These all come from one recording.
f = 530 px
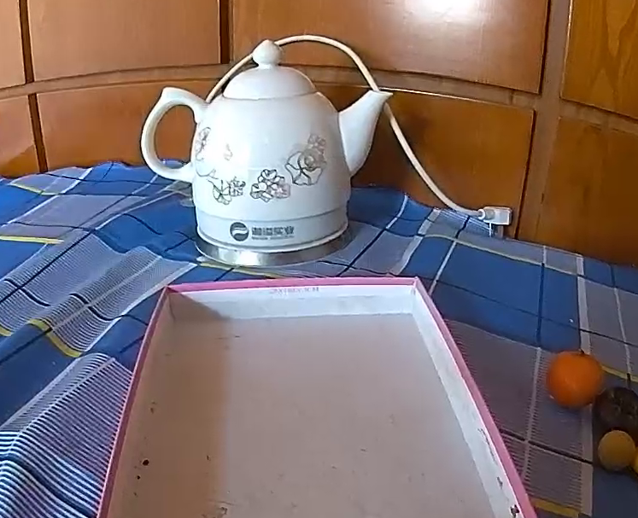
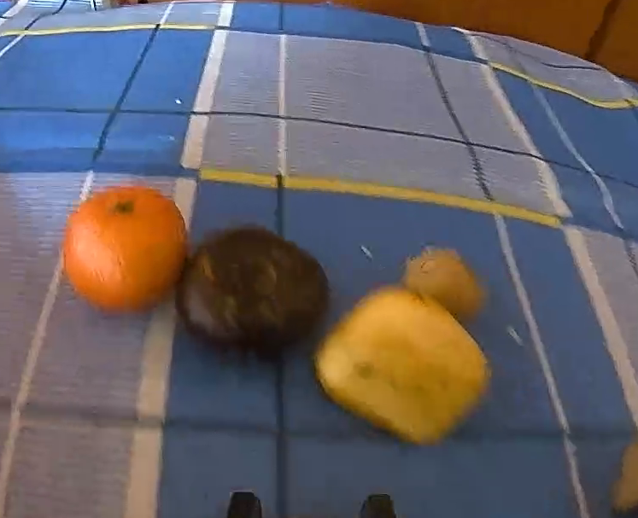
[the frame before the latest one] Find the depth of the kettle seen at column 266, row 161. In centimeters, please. 44.2
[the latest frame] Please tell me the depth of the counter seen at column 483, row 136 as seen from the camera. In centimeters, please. 27.3
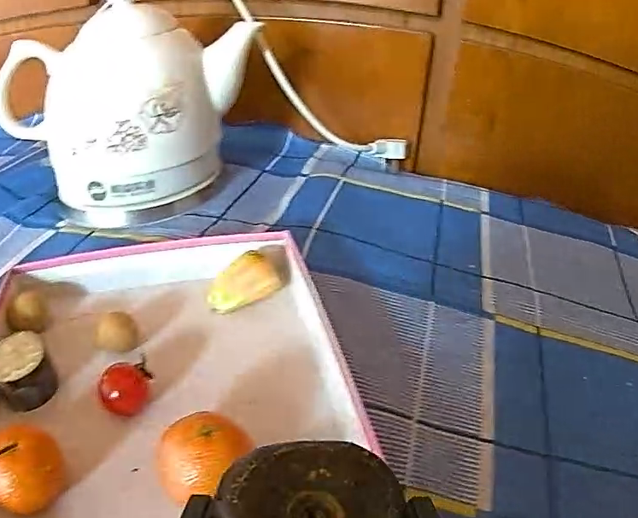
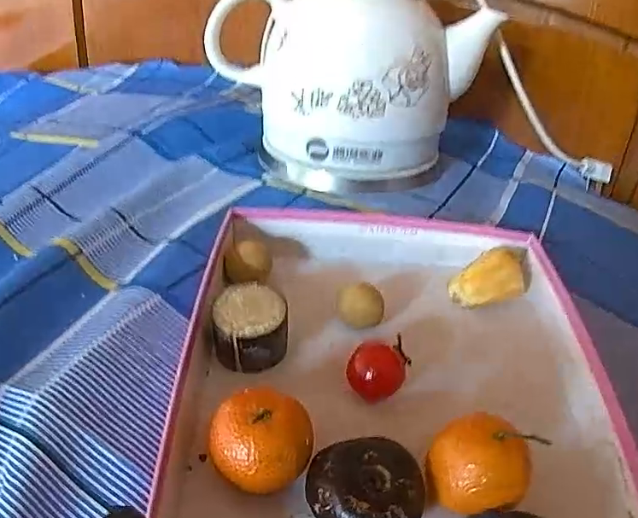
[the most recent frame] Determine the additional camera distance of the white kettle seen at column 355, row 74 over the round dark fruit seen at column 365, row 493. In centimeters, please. 19.2
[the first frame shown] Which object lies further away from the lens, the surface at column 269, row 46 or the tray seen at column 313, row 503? surface at column 269, row 46
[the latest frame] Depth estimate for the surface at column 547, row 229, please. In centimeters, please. 38.5
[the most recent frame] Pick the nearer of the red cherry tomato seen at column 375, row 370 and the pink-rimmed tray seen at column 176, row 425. pink-rimmed tray
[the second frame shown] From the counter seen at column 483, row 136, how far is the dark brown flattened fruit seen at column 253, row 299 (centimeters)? 18.5
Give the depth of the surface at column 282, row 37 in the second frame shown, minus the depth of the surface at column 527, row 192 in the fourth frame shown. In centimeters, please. -12.5
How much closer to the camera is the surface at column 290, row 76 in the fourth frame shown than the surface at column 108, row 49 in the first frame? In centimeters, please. 31.7
